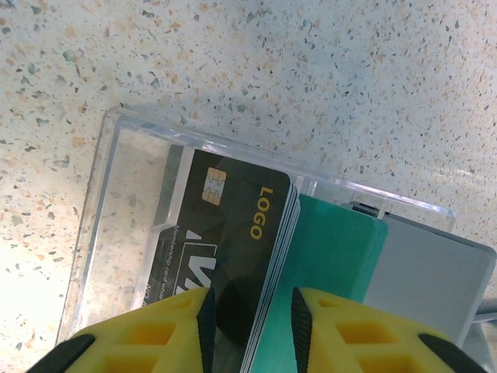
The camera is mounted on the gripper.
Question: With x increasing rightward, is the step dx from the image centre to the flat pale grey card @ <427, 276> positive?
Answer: yes

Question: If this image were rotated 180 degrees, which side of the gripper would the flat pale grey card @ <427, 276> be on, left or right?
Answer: left

